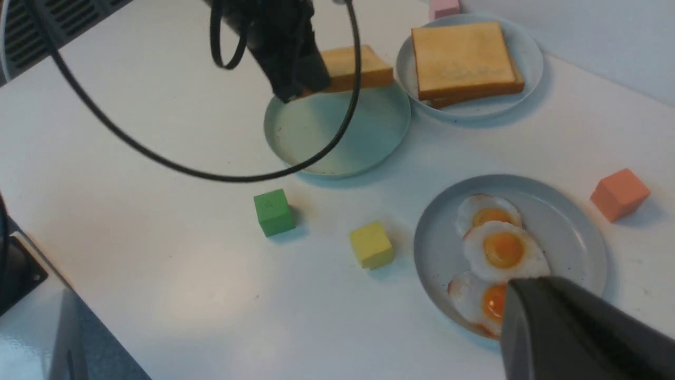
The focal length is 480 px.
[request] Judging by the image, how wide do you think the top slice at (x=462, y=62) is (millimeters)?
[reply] It measures about 114 mm.
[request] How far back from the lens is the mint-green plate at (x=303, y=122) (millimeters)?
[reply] About 621 mm from the camera.
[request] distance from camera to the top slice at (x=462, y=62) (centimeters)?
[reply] Estimated at 59.9 cm.
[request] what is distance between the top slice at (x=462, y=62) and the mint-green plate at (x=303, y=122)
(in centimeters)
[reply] Straight line: 21.4 cm.
